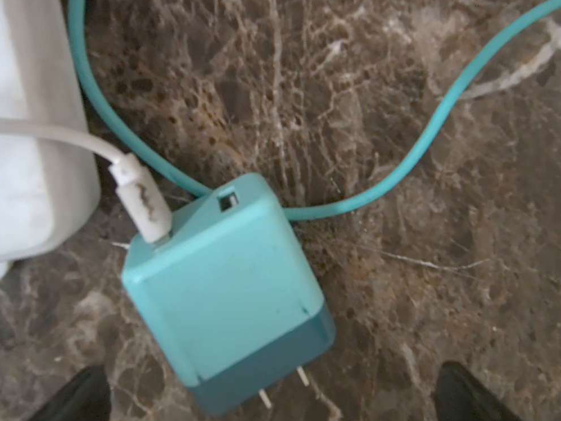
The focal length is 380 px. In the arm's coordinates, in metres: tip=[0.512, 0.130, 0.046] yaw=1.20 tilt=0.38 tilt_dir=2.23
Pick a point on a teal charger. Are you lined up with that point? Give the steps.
Teal charger: pixel (224, 289)
Going straight down, the gripper lands at: (264, 375)
Offset right in the picture: about -0.010 m
Offset up in the picture: about 0.024 m
Picture right, in the arm's axes = (cos(yaw), sin(yaw)) = (cos(1.20), sin(1.20)) = (0.362, 0.932)
Picture up, in the arm's axes = (-sin(yaw), cos(yaw)) = (-0.932, 0.362)
Move = offset right * picture right + offset up * picture up = -0.010 * (0.362, 0.932) + 0.024 * (-0.932, 0.362) = (-0.026, -0.001) m
New position = tip + move = (0.512, 0.130) + (-0.026, -0.001) = (0.486, 0.129) m
Distance to move = sqrt((-0.026)^2 + (-0.001)^2) = 0.026 m
Lined up (within 0.02 m)? 0.026 >= 0.02, so no
